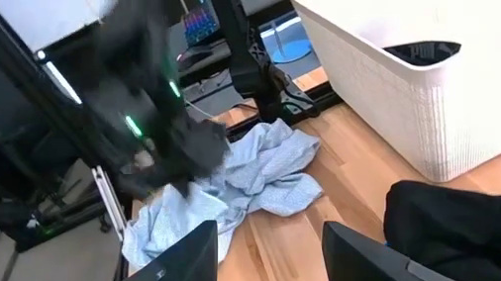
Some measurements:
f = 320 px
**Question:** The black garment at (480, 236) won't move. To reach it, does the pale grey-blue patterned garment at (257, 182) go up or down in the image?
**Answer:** down

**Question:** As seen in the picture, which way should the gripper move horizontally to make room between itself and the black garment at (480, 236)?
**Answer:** left

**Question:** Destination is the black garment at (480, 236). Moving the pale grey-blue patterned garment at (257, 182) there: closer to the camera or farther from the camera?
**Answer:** closer

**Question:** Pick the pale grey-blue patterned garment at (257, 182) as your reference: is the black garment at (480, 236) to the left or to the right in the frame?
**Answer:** right

